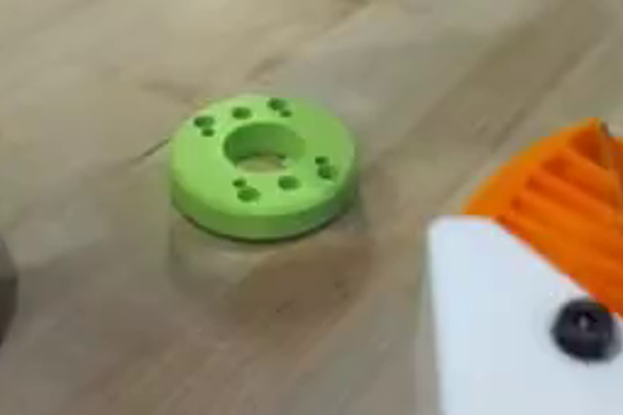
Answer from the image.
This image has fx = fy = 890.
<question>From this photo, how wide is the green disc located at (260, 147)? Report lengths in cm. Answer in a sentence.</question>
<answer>The width of the green disc located at (260, 147) is 8.2 centimeters.</answer>
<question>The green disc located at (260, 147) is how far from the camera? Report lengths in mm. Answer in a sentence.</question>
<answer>From where the picture was taken, the green disc located at (260, 147) is about 433 millimeters away.</answer>
